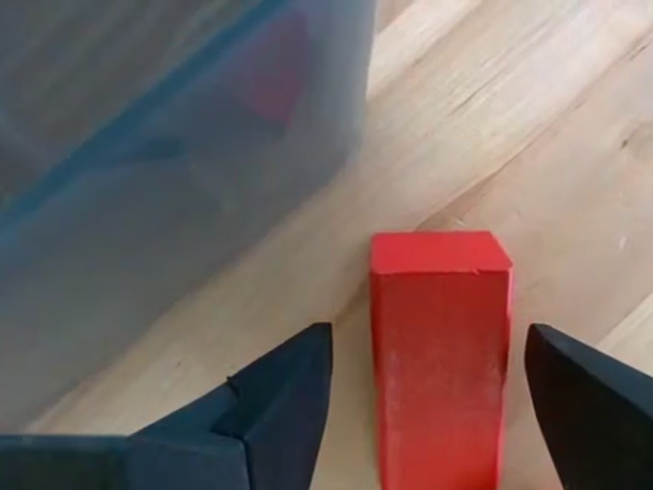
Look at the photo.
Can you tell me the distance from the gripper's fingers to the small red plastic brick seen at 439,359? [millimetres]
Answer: About 6 mm.
